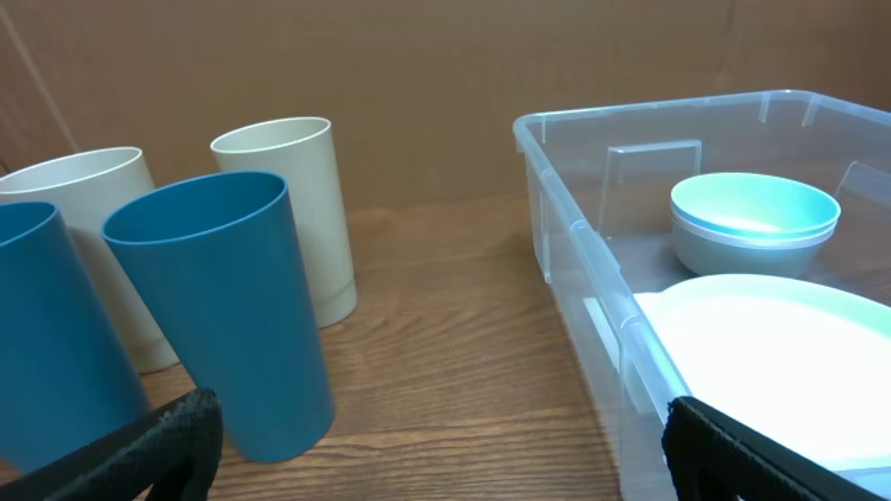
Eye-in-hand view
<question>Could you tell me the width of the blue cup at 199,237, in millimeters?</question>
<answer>76 millimeters.</answer>
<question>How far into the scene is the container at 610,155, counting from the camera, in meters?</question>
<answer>0.435 meters.</answer>
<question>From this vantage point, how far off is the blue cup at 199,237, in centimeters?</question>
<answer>19.9 centimeters.</answer>
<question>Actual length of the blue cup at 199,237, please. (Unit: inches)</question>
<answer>7.0 inches.</answer>
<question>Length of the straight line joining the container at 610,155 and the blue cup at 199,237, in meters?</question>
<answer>0.367 meters.</answer>
